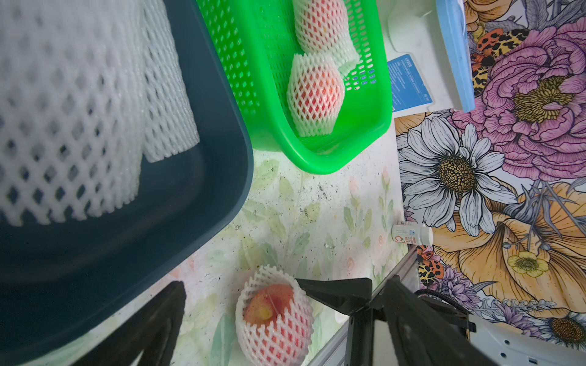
In the left-right direction, the dark blue bin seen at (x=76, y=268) is displaced from the claw by 5in to the left.
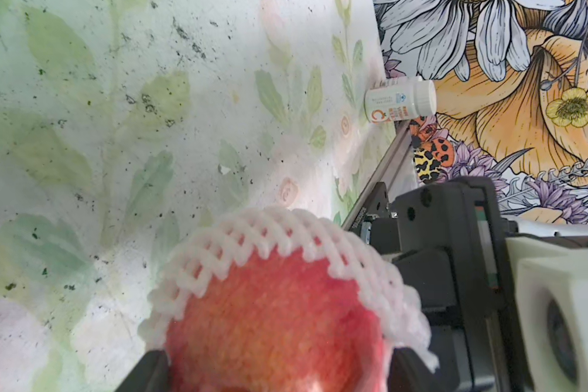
In the left-right direction, the small white bottle is displaced from the claw by 6in to the right.
